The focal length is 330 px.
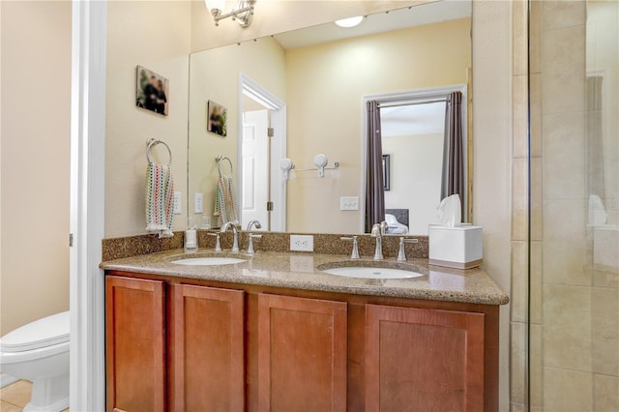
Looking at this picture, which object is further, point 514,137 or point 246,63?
point 246,63

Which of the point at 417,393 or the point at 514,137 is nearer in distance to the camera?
the point at 417,393

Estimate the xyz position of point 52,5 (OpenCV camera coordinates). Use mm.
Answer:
(-1737, -1358, 2225)

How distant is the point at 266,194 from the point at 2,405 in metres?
1.85

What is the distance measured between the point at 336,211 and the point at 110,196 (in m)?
1.06

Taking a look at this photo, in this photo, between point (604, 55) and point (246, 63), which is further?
point (246, 63)

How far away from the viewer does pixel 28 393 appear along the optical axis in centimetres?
193

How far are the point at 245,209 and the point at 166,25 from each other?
1102 mm

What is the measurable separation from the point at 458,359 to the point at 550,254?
2.01ft

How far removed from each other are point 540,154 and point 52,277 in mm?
2955

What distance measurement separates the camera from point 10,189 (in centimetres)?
205

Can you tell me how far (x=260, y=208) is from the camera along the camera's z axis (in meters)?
1.85

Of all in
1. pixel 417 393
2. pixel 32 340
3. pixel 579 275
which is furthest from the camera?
pixel 32 340

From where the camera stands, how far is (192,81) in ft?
6.53

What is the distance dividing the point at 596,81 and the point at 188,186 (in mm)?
1918

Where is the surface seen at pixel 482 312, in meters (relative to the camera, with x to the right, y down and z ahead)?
(0.46, 0.29, 0.88)

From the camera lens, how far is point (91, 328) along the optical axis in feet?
4.58

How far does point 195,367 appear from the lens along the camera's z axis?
1215 millimetres

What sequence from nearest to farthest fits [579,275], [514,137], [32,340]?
[579,275], [514,137], [32,340]

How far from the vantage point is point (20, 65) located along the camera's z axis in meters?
2.07

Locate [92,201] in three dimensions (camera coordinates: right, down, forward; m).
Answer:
(-0.93, -0.02, 1.41)

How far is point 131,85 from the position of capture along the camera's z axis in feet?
5.24

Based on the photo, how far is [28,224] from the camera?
215cm
